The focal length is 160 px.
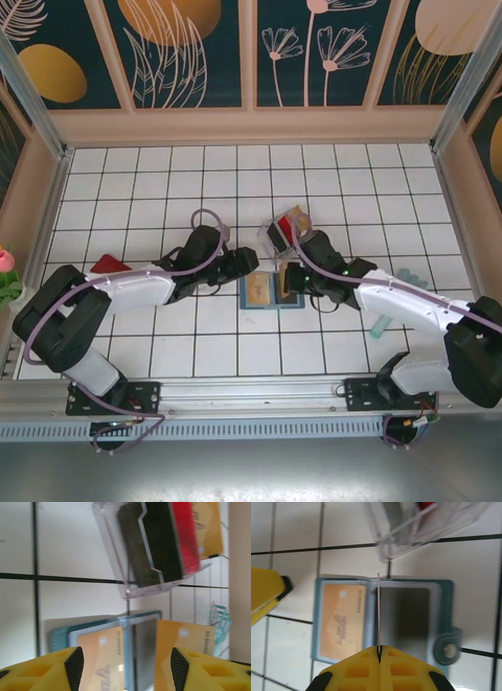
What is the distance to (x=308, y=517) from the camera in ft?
0.707

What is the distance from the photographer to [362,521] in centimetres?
18.1

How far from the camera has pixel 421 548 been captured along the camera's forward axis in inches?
6.08

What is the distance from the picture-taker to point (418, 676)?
60 millimetres

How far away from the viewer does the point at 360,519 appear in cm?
18.2

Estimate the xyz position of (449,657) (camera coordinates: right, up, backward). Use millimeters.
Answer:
(64, -51, -135)

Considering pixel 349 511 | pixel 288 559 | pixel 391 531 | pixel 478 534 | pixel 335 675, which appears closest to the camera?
pixel 335 675

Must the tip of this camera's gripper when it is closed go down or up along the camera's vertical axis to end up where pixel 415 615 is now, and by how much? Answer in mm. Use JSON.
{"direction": "up", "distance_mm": 19}

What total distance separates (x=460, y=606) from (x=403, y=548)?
0.080 m

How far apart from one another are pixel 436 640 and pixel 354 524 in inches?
6.16

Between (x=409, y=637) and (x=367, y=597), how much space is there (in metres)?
0.059

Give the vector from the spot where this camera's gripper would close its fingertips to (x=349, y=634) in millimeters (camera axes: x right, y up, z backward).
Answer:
(-32, -6, -78)

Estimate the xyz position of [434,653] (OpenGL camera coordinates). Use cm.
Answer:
(5.2, -4.9, -13.8)

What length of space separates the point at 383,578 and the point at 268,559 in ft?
0.664

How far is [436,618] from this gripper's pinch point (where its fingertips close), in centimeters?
7.1

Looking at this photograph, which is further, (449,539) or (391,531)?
(391,531)

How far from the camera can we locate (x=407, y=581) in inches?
6.02

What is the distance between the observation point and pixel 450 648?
0.447 feet

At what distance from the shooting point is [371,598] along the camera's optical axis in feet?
0.535

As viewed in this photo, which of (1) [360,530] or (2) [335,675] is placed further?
(1) [360,530]

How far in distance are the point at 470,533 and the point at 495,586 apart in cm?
5.1

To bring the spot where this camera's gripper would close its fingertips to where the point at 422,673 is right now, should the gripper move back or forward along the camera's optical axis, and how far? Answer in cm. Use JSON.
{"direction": "back", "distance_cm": 3.2}

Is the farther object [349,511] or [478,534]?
[349,511]

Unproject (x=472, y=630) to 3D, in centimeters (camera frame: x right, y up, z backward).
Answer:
(8.5, -2.8, -13.6)

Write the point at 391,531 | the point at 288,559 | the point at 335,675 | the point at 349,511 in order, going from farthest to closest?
the point at 288,559 > the point at 349,511 > the point at 391,531 > the point at 335,675

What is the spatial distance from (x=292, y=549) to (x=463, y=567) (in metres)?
0.226

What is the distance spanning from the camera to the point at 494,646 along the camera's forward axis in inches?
5.10
